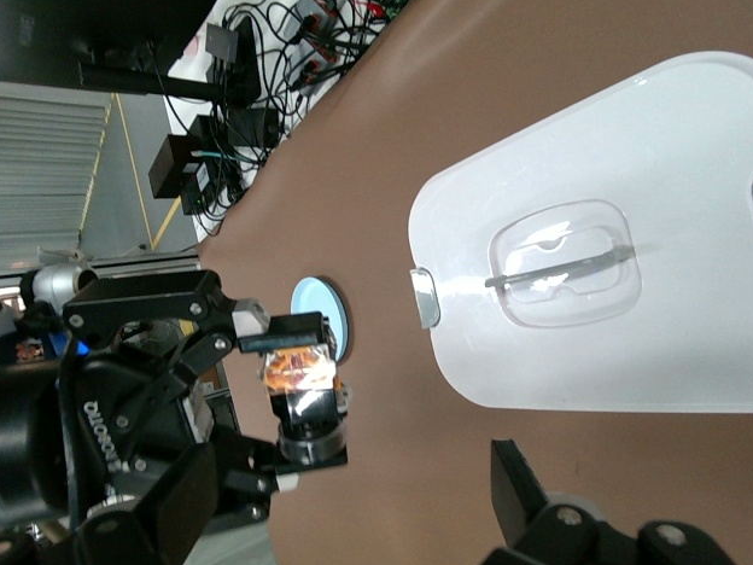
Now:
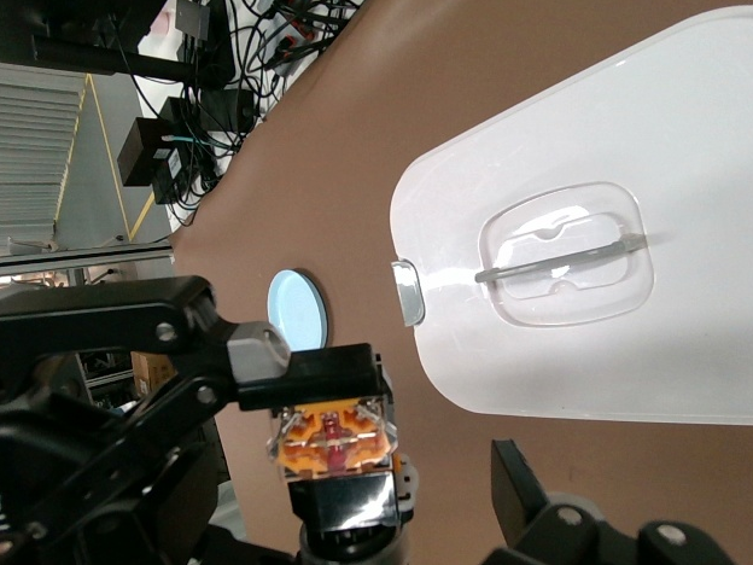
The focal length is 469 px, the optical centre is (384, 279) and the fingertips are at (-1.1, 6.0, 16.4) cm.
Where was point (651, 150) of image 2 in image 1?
[637, 172]
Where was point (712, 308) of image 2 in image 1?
[692, 310]
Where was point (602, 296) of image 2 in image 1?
[597, 300]
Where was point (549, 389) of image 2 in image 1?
[552, 384]
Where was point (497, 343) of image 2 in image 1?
[505, 343]
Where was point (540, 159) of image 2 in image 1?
[541, 179]
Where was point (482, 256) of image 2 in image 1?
[491, 264]
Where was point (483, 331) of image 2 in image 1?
[492, 332]
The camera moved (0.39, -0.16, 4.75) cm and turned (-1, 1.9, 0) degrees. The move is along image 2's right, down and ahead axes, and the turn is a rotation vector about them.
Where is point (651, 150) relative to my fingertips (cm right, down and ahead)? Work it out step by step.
Same point in image 1: (637, 172)
Lens distortion: small
With the camera's turn undone = (637, 172) rotated by (1, -1.9, 0) degrees = (618, 165)
Parallax in x = 618 - 651 = -33 px
Pixels from centre = 618 - 384 = 234 px
Depth = (focal length · move right - pixels from centre · move ahead) / parallax = (469 · 0.39 - 234 · 4.75) / (-33) = (182.91 - 1111.5) / (-33) = -928.59 / (-33) = 28.1 cm
Right of the camera ≈ 16.2 cm
Down from the camera ≈ -7.9 cm
Offset = (right, down, depth) - fingertips = (16.2, -7.9, 28.1) - (-1.1, 6.0, 16.4) = (17.3, -13.9, 11.7) cm
Would the fingertips close on that exact spot? no
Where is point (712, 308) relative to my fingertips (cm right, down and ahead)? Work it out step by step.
Same point in image 1: (692, 310)
Lens distortion: small
With the camera's turn undone = (692, 310) rotated by (1, -1.9, 0) degrees = (670, 301)
Parallax in x = 670 - 712 = -42 px
Pixels from centre = 670 - 384 = 286 px
Depth = (focal length · move right - pixels from centre · move ahead) / parallax = (469 · 0.39 - 286 · 4.75) / (-42) = (182.91 - 1358.5) / (-42) = -1175.59 / (-42) = 28.0 cm
Right of the camera ≈ 19.9 cm
Down from the camera ≈ 1.7 cm
Offset = (right, down, depth) - fingertips = (19.9, 1.7, 28.0) - (-1.1, 6.0, 16.4) = (21.0, -4.3, 11.6) cm
Would the fingertips close on that exact spot? no
